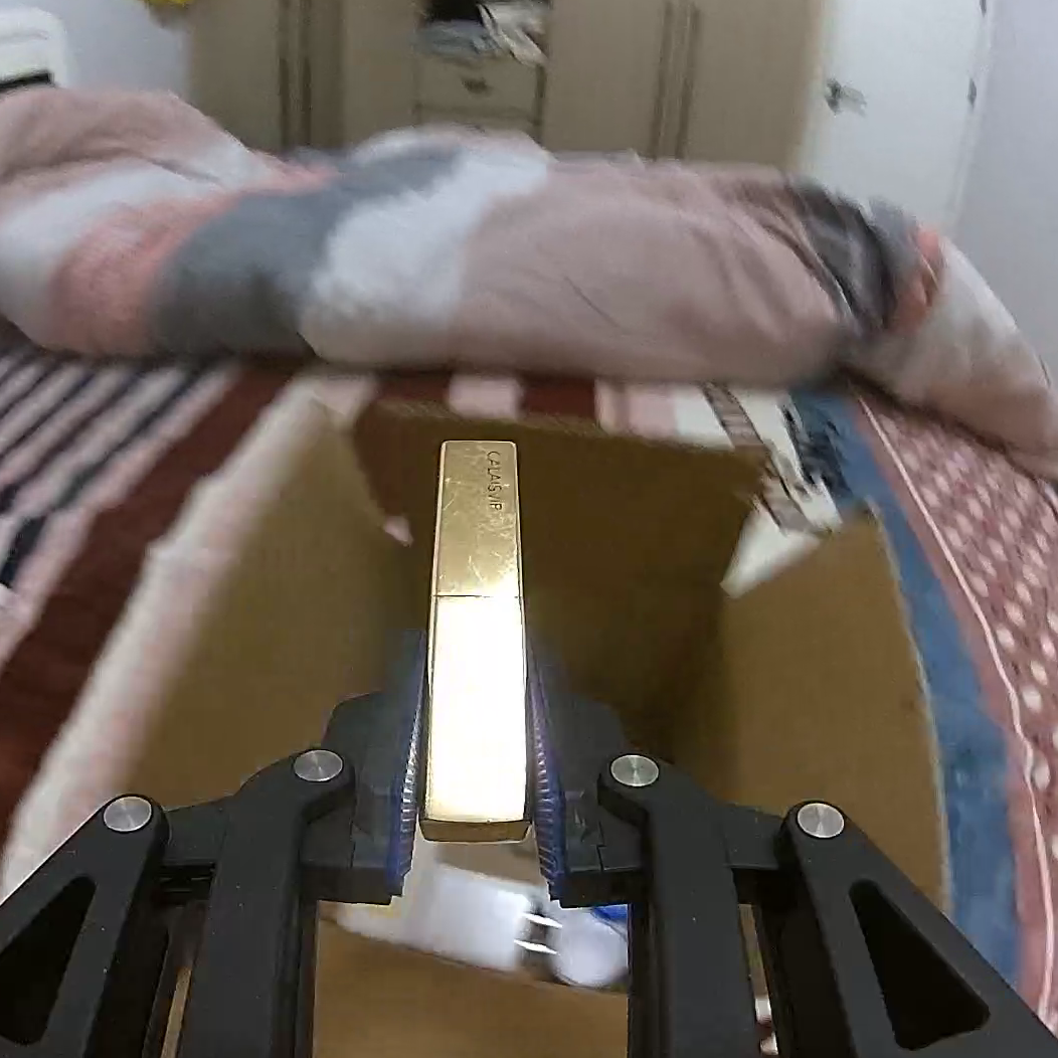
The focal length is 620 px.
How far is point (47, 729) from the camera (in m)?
0.28
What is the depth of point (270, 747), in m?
0.17
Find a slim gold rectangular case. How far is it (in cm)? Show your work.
Position in the image: (479, 613)
Endpoints: (427, 641), (527, 641)
Apparent size = 527 − 427 = 100 px
Actual size ≈ 1.8 cm
Depth = focal length × actual size / apparent size = 620 × 1.8 / 100 = 11.2 cm
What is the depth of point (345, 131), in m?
1.51
